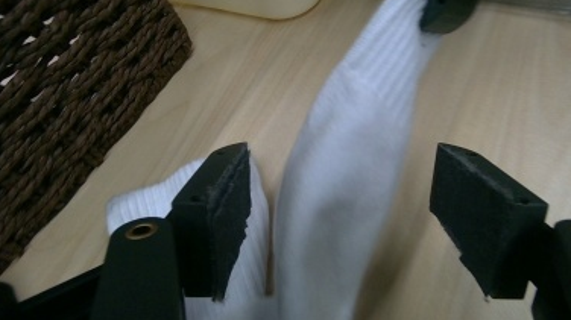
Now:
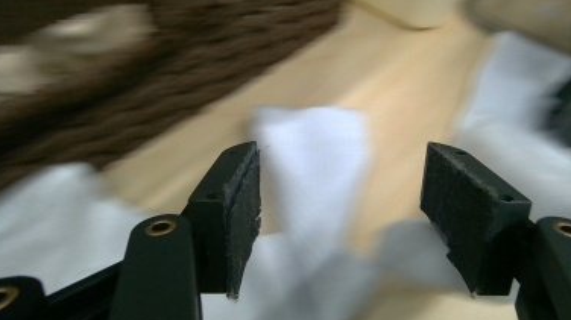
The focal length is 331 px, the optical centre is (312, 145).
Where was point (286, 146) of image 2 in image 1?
hidden
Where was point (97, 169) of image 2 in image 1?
out of view
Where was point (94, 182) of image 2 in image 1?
out of view
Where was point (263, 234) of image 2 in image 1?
out of view
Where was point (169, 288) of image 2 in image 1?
on the gripper
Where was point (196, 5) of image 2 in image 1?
out of view
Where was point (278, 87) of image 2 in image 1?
[117, 179]
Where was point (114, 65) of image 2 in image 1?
out of view
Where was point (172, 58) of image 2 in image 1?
out of view
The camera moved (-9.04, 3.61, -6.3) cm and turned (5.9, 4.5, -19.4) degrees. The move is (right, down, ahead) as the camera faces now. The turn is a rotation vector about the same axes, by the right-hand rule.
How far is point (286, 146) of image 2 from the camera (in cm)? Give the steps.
Match in image 1: hidden, so can't triangulate
Depth by eye ≈ 18.9 cm
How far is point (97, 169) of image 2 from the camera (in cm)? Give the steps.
Match in image 1: out of view, so can't triangulate
Depth by eye ≈ 16.9 cm
